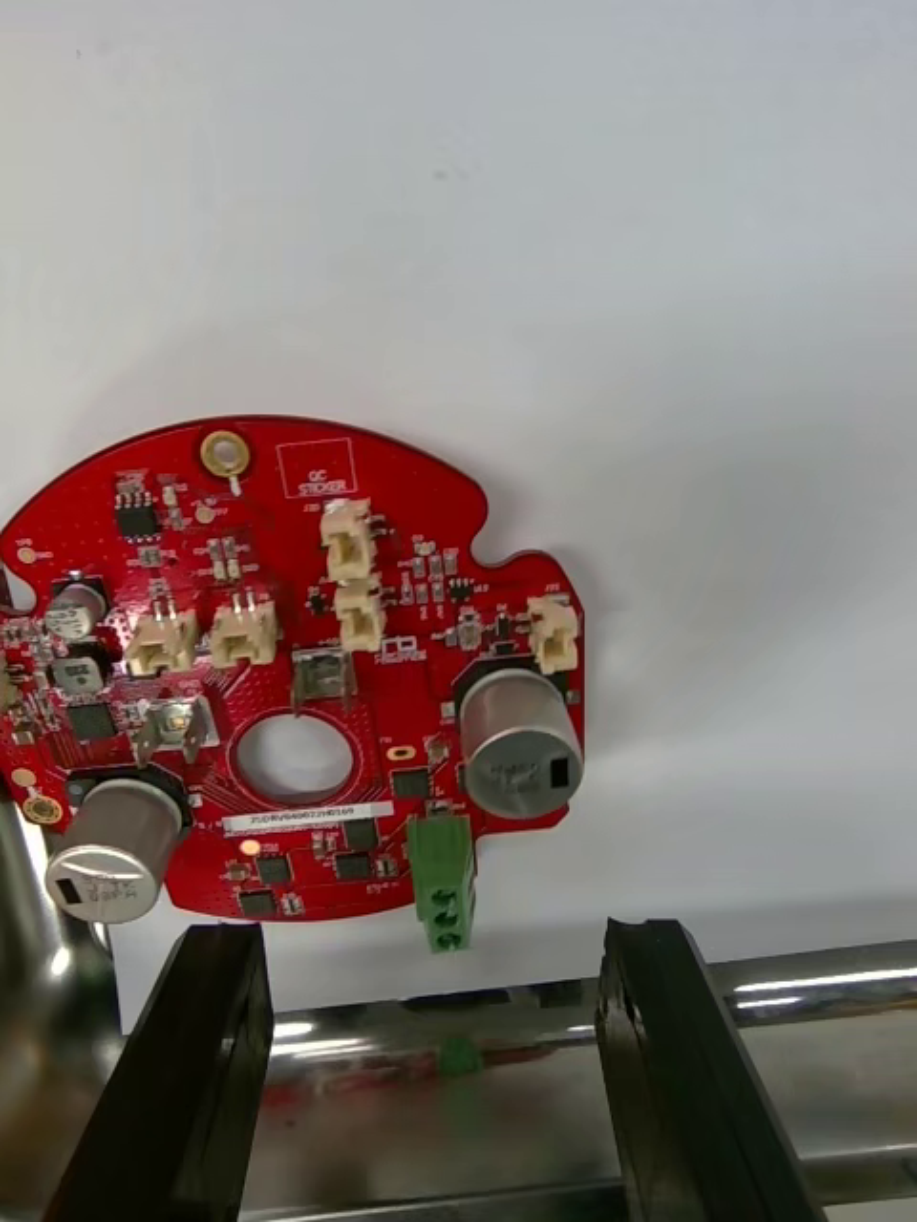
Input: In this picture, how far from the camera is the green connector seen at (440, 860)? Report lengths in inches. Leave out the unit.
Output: 4.7
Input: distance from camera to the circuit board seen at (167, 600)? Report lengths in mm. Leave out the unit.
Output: 104
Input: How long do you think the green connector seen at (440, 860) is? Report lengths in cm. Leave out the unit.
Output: 2.1
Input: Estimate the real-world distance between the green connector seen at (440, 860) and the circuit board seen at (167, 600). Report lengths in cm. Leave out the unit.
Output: 5.8
